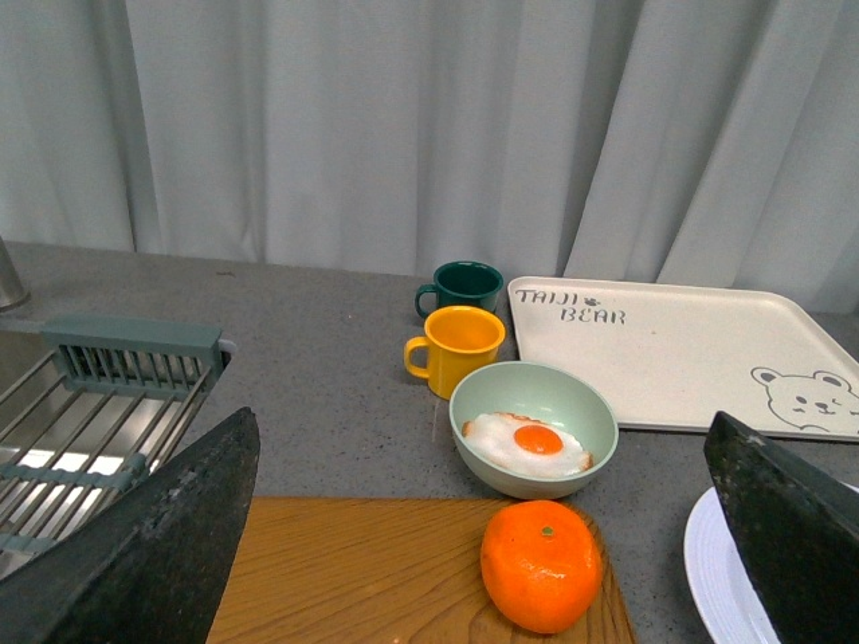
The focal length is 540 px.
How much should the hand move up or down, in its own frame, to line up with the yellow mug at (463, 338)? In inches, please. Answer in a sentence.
The up/down move of the end effector in its own frame that lines it up with the yellow mug at (463, 338) is 8.3 inches down.

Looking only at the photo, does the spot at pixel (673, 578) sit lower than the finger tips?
Yes.

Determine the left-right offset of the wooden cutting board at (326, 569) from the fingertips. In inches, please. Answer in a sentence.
Taken left-right from the claw, the wooden cutting board at (326, 569) is located 3.1 inches left.

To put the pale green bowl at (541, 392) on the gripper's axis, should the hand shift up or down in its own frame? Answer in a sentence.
For pointing at the pale green bowl at (541, 392), the required vertical shift in the gripper's frame is down.

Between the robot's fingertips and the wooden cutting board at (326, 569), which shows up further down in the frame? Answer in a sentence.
In the frame, the wooden cutting board at (326, 569) appears further down.

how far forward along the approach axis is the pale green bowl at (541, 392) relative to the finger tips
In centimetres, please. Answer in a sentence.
The fingertips would come level with the pale green bowl at (541, 392) after a forward move of 31.4 centimetres.

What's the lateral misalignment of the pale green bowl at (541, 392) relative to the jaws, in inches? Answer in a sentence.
Laterally, the pale green bowl at (541, 392) lies away from the gripper tips by 3.6 inches right.

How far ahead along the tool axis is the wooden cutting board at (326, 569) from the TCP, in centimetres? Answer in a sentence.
Only counting the approach direction, the wooden cutting board at (326, 569) is forward of the fingertip plane by 15.1 centimetres.

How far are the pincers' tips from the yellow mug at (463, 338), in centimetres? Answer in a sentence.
The distance from the fingertips to the yellow mug at (463, 338) is 43.8 centimetres.

